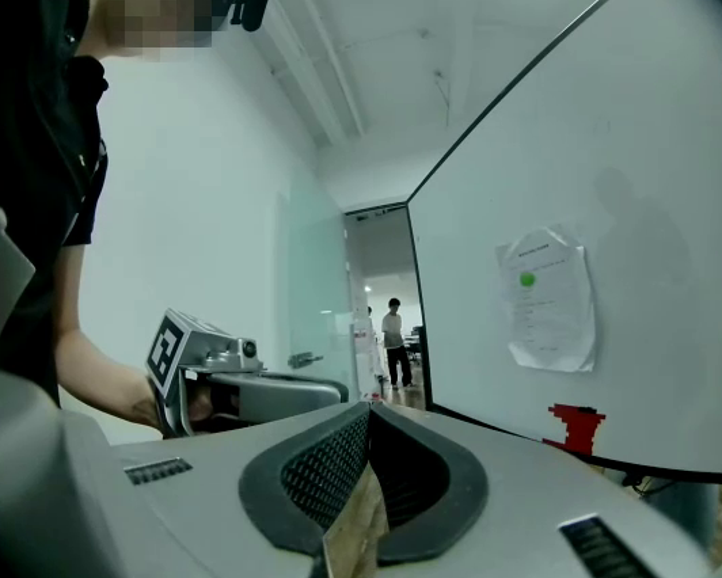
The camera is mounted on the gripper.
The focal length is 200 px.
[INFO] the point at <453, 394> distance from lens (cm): 58.9
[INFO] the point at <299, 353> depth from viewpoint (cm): 104.0
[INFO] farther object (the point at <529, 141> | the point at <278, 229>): point at <278, 229>
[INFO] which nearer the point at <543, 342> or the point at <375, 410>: point at <375, 410>
